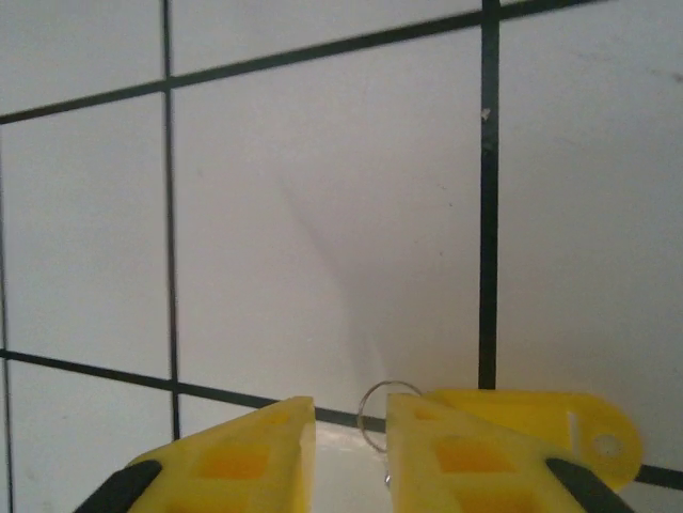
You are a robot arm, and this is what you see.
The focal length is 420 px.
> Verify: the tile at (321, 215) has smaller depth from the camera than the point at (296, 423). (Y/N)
N
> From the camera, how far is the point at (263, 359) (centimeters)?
12.6 centimeters
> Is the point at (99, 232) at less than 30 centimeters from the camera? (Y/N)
Y
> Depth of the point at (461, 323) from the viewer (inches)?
4.0 inches
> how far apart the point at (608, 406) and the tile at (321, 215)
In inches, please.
3.2 inches
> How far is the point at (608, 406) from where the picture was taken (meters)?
0.089 meters
